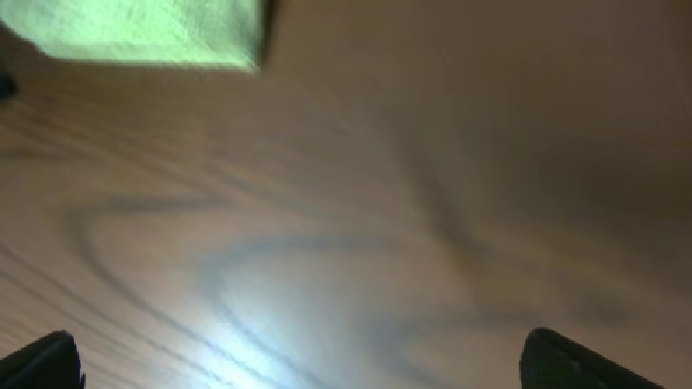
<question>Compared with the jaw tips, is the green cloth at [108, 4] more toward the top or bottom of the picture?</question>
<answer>Top.</answer>
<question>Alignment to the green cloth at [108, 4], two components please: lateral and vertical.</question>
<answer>Left 9.7 centimeters, up 6.5 centimeters.</answer>
